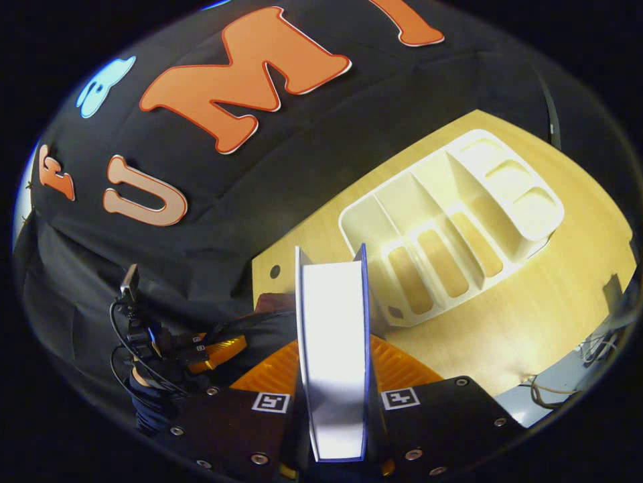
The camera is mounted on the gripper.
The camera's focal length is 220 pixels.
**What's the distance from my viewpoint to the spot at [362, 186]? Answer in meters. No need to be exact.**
0.65 meters

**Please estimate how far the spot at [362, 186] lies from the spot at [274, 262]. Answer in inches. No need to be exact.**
17 inches

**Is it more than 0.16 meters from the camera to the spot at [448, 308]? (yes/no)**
yes

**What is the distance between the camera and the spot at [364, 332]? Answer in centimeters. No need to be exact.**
11 centimeters

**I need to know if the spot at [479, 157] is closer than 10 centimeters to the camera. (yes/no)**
no

